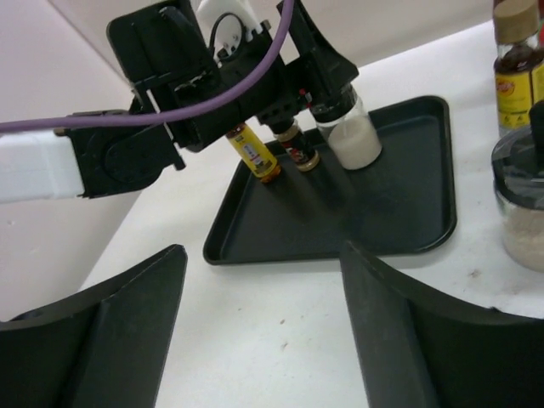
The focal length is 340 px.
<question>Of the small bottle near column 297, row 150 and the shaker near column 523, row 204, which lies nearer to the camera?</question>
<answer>The shaker</answer>
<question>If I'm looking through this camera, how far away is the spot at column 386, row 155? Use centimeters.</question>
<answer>44.5 cm</answer>
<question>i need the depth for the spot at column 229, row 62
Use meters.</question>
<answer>0.313 m</answer>
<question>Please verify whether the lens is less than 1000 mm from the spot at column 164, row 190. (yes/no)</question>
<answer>Yes</answer>
